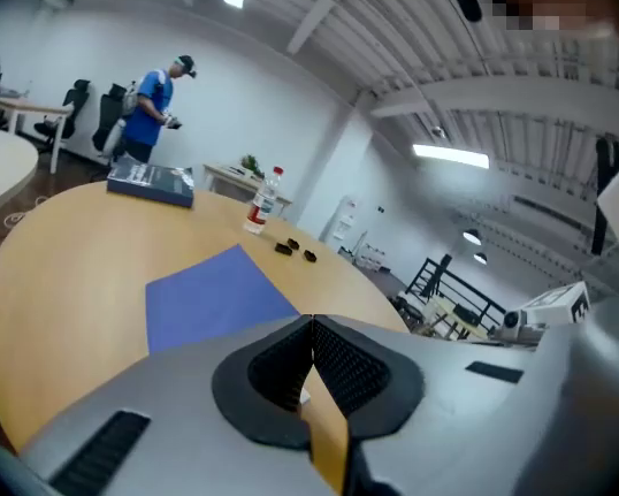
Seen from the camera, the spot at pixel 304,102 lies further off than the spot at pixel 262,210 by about one hundred sixty-one centimetres.
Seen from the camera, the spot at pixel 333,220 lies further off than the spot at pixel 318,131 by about eighty-seven centimetres.
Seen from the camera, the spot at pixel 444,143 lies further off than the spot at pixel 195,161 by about thirty-two centimetres.
